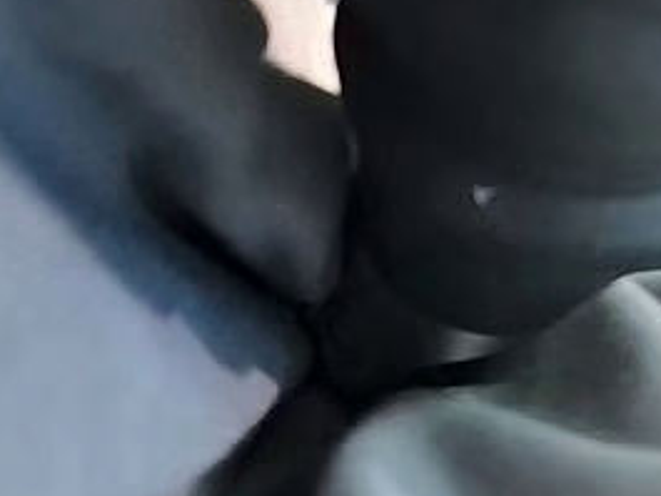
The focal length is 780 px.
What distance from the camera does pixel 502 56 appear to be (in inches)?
2.95

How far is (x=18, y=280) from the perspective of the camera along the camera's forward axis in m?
0.072

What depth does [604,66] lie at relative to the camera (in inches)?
2.86

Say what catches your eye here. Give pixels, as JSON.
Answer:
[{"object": "ribbed cover", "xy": [652, 18]}]

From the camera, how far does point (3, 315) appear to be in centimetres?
7.0

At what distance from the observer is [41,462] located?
70mm
